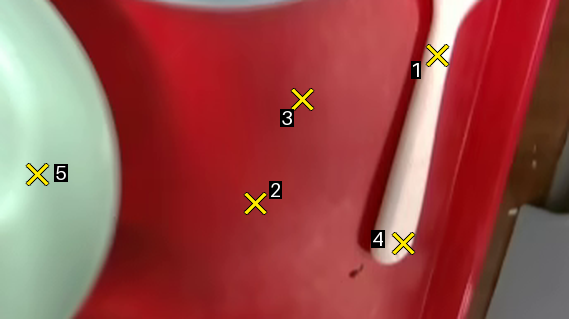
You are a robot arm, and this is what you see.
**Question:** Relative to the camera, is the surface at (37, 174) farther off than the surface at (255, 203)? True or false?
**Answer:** False

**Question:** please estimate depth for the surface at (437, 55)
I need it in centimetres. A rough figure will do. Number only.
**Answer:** 21

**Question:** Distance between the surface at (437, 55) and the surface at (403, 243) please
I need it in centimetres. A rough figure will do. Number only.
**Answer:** 8

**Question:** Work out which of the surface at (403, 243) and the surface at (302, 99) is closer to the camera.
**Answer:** surface at (302, 99)

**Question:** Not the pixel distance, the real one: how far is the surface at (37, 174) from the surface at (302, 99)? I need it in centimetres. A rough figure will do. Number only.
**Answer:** 9

